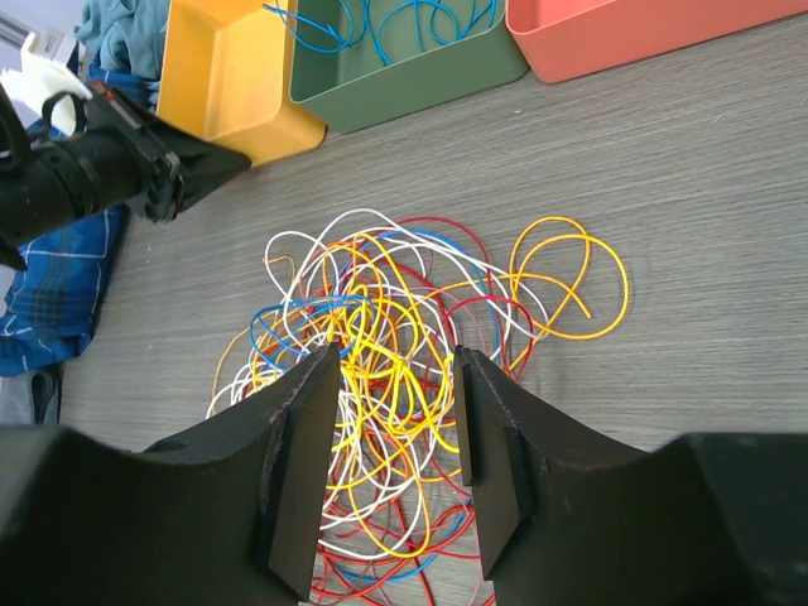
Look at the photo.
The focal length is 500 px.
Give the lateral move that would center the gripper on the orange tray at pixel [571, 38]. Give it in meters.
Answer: right by 0.101
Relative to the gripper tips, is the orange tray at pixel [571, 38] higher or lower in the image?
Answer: higher
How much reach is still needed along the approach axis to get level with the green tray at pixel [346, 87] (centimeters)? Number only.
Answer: 27.1
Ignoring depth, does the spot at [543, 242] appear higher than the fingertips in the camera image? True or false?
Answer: true
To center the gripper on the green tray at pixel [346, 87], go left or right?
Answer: left
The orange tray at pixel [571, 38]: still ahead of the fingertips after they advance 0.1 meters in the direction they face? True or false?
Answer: true
